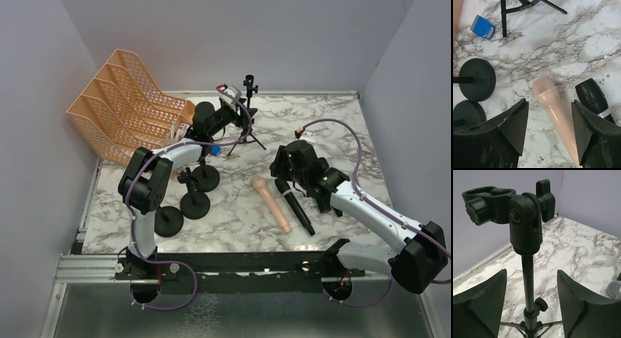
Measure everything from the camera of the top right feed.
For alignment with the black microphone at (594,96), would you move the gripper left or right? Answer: Right.
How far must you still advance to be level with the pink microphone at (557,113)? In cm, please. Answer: 4.6 cm.
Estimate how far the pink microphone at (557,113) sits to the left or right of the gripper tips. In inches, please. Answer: 0.4 in to the right.
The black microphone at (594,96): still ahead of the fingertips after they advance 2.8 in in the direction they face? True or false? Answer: False.
